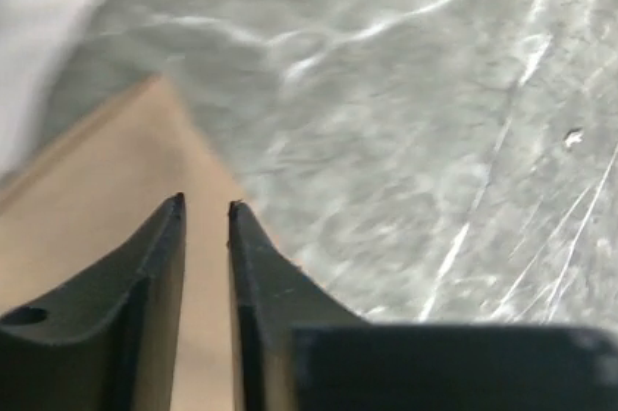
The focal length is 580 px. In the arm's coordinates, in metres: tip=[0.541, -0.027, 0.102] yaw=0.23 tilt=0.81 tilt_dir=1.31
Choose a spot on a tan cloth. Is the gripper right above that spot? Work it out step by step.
Tan cloth: at (138, 151)
Going straight down, the gripper lands at: (120, 152)
Offset right in the picture ≈ 0.007 m
Offset up in the picture ≈ 0.000 m
Picture right, in the arm's axes = (cos(yaw), sin(yaw)) = (cos(0.23), sin(0.23)) = (0.974, 0.228)
Picture up, in the arm's axes = (-sin(yaw), cos(yaw)) = (-0.228, 0.974)
Move = offset right × picture right + offset up × picture up = 0.007 × (0.974, 0.228) + 0.000 × (-0.228, 0.974) = (0.007, 0.002) m
New position = tip + move = (0.541, -0.027) + (0.007, 0.002) = (0.548, -0.025) m
Length of the move = √(0.007² + 0.002²) = 0.007 m
Lined up (within 0.02 m)? 0.007 < 0.02, so yes
